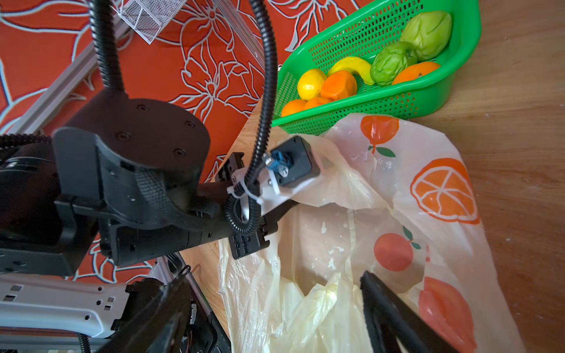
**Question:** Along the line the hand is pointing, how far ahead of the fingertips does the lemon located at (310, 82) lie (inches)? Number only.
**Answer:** 17.2

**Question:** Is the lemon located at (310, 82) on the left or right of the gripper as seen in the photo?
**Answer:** right

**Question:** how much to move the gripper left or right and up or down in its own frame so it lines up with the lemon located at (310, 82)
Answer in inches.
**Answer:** right by 3.4, up by 2.0

